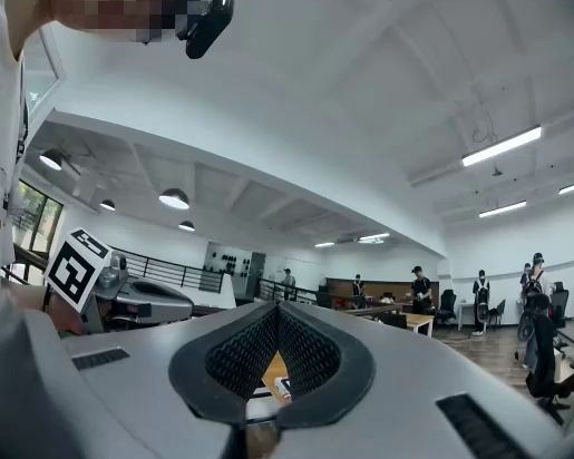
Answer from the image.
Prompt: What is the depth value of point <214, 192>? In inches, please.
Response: About 198.5 inches.

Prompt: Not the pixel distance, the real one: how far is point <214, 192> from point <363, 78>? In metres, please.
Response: About 4.862 metres.

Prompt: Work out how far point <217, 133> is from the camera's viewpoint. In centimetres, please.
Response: About 127.2 centimetres.

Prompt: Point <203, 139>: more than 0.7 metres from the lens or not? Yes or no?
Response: Yes.

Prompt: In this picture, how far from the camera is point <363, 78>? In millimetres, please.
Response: About 1604 millimetres.

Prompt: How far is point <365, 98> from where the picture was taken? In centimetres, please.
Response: About 187.6 centimetres.

